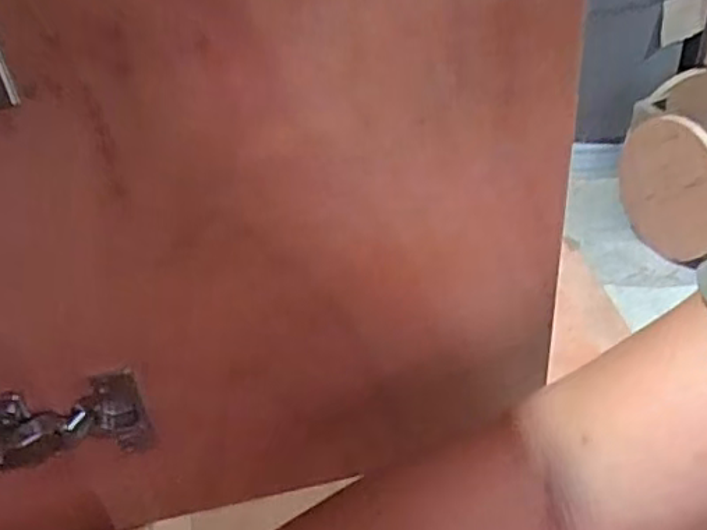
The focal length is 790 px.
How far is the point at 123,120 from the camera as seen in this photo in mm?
346

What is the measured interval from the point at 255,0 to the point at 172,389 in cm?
21.3

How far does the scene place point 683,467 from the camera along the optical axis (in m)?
0.290

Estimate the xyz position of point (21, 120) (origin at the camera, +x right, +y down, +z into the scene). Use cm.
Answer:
(-13.5, -5.7, 34.0)

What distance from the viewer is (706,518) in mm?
296

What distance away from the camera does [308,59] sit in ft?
1.115

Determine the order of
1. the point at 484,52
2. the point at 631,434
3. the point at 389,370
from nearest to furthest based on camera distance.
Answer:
the point at 631,434
the point at 484,52
the point at 389,370

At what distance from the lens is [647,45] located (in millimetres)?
1687

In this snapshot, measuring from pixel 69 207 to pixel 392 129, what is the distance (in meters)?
0.149

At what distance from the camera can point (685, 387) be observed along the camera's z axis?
0.286 metres

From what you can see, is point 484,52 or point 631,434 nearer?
point 631,434

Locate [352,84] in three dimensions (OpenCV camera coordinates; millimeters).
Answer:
(0, -74, 349)

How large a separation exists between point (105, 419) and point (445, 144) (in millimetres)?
240

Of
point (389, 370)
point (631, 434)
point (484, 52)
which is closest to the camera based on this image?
point (631, 434)

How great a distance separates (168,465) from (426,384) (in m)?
0.163

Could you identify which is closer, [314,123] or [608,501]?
[608,501]

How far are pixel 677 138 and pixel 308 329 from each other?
48.39 inches

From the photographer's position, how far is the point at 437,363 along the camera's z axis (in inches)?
18.15

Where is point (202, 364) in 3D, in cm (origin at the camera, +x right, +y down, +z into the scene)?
(-8.1, 5.6, 42.8)

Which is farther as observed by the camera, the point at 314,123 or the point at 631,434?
the point at 314,123

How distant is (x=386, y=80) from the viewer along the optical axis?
0.351 m

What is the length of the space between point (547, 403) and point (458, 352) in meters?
0.130

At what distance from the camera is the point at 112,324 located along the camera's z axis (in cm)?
40.3
